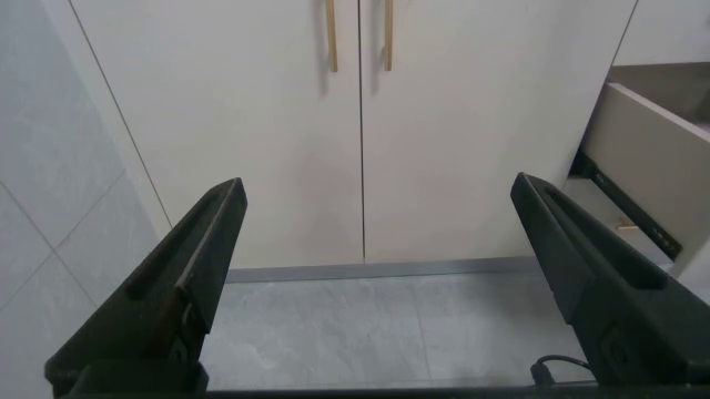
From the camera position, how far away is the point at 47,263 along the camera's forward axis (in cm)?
48.7

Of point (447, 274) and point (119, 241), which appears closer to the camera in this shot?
point (119, 241)

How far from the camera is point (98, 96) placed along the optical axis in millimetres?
579

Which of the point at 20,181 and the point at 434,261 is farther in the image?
the point at 434,261

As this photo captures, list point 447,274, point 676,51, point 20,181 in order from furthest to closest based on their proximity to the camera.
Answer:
point 447,274 > point 676,51 > point 20,181

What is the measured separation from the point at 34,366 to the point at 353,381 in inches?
20.81

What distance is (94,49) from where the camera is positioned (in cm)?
53.3

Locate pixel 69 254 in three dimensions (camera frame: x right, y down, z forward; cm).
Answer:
(-42.9, 7.3, 52.8)

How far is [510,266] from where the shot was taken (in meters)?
0.947

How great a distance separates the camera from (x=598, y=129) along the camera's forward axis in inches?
24.97

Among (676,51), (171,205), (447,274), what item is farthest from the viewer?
(447,274)

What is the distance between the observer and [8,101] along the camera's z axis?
0.443 m

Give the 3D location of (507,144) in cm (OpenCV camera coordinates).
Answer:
(28.2, -11.4, 66.2)

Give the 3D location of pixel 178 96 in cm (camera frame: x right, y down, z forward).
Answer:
(-29.2, -18.0, 58.4)

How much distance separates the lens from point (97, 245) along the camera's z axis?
0.584 m

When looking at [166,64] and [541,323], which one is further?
[541,323]

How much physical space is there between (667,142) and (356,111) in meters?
0.456

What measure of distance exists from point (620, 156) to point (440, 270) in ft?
1.621

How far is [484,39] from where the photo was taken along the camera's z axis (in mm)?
543

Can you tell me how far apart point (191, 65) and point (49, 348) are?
0.453 m

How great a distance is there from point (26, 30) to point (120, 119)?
164mm

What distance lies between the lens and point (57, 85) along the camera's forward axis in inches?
20.29

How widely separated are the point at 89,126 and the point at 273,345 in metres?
0.568
